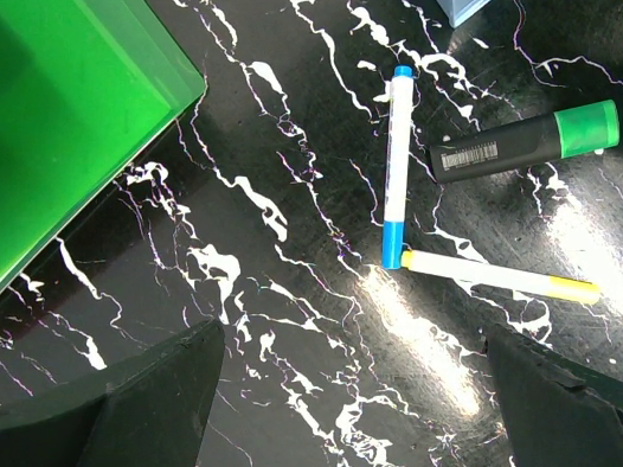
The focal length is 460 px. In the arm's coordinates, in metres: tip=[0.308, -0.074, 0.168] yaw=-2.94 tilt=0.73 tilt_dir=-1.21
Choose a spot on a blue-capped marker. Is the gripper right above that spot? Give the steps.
Blue-capped marker: pixel (400, 90)
Going straight down, the gripper lands at: (390, 269)
Error right in the image ≈ 0.004 m
Error up in the image ≈ 0.108 m
Image right, in the arm's axes = (cos(yaw), sin(yaw)) = (cos(-2.94), sin(-2.94)) = (-0.980, -0.200)
Image up, in the arm's axes = (-sin(yaw), cos(yaw)) = (0.200, -0.980)
Move = error right · image right + error up · image up = 0.004 · (-0.980, -0.200) + 0.108 · (0.200, -0.980) = (0.018, -0.107) m
Goal = tip + move = (0.308, -0.074) + (0.018, -0.107) = (0.326, -0.181) m
Distance to move = √(0.018² + (-0.107)²) = 0.109 m
Lined up (within 0.02 m)? 0.109 ≥ 0.02, so no
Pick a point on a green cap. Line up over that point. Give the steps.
Green cap: pixel (588, 128)
Going straight down, the gripper lands at: (390, 269)
Error right in the image ≈ 0.110 m
Error up in the image ≈ 0.086 m
Image right, in the arm's axes = (cos(yaw), sin(yaw)) = (cos(-2.94), sin(-2.94)) = (-0.980, -0.200)
Image up, in the arm's axes = (-sin(yaw), cos(yaw)) = (0.200, -0.980)
Move = error right · image right + error up · image up = 0.110 · (-0.980, -0.200) + 0.086 · (0.200, -0.980) = (-0.091, -0.106) m
Goal = tip + move = (0.308, -0.074) + (-0.091, -0.106) = (0.217, -0.180) m
Distance to move = √((-0.091)² + (-0.106)²) = 0.140 m
Already lined up (within 0.02 m)? 0.140 ≥ 0.02, so no
